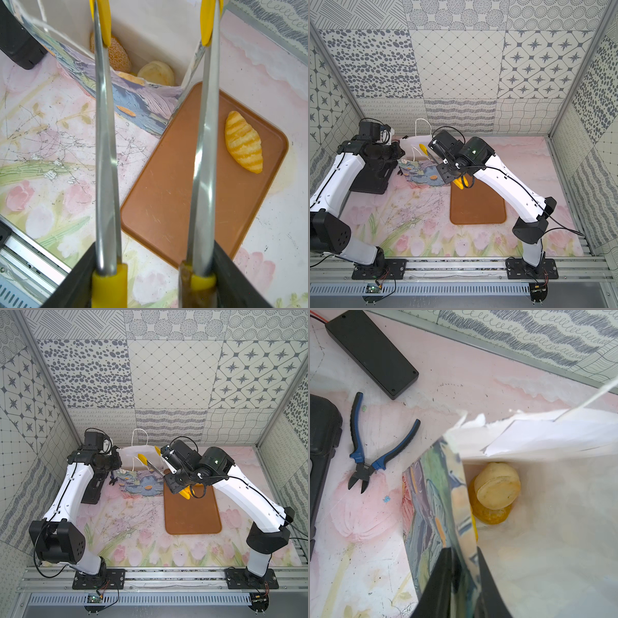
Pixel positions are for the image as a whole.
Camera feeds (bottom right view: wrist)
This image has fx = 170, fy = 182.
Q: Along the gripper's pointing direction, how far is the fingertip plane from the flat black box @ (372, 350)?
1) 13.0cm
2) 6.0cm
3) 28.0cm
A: 3) 28.0cm
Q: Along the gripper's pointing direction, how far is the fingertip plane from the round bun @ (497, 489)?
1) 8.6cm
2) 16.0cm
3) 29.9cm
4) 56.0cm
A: 2) 16.0cm
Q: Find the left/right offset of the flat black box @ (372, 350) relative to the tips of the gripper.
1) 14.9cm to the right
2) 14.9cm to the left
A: 2) 14.9cm to the left
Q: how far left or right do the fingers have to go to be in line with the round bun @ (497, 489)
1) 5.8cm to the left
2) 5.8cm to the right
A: 2) 5.8cm to the right
